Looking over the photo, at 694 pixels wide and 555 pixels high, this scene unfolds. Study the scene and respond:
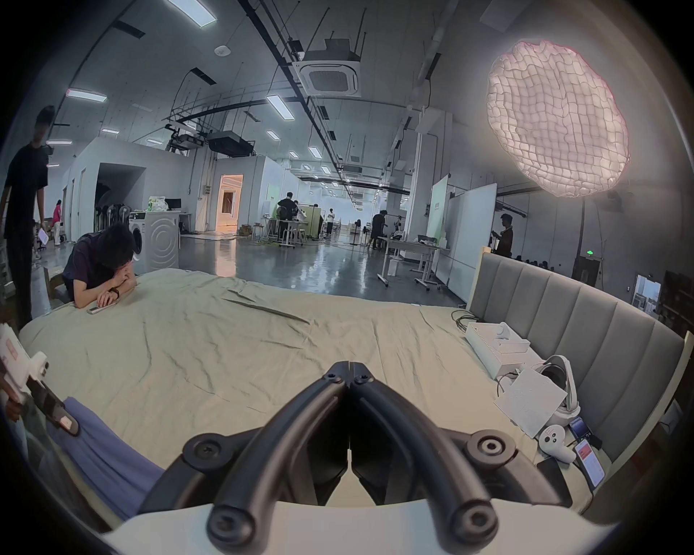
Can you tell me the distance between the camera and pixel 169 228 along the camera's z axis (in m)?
1.972

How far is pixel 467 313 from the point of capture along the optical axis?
1.023 metres

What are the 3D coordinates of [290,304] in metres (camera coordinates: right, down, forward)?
(-0.243, 0.115, 0.863)

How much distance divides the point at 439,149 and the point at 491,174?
2316 millimetres

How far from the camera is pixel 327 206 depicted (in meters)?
7.088

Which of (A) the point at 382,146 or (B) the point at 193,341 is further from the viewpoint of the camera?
(A) the point at 382,146

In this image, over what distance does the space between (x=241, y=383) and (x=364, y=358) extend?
1.128 ft

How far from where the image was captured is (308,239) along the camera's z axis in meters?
6.886

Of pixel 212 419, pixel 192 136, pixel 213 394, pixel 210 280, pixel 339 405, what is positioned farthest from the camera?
pixel 192 136

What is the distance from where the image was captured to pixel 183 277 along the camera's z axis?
3.087 ft

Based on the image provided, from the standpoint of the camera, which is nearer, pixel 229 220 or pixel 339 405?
pixel 339 405

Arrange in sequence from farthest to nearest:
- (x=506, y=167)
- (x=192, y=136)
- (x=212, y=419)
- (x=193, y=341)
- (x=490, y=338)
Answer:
(x=506, y=167)
(x=192, y=136)
(x=490, y=338)
(x=193, y=341)
(x=212, y=419)

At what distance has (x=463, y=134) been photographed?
498.9cm

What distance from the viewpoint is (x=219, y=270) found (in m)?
2.873

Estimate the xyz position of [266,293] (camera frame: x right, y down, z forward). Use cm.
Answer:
(-38.9, 7.6, 94.5)

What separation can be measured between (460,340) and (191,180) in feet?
28.254

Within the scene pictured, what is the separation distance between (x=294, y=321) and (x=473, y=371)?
2.101 ft

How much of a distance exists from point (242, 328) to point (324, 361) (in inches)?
11.67

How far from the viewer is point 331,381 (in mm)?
84

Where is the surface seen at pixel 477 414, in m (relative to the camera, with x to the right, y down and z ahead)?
(0.314, 0.331, 0.358)

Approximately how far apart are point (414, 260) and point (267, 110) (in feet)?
22.664

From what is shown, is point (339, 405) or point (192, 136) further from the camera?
point (192, 136)

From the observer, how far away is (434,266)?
4.510 meters
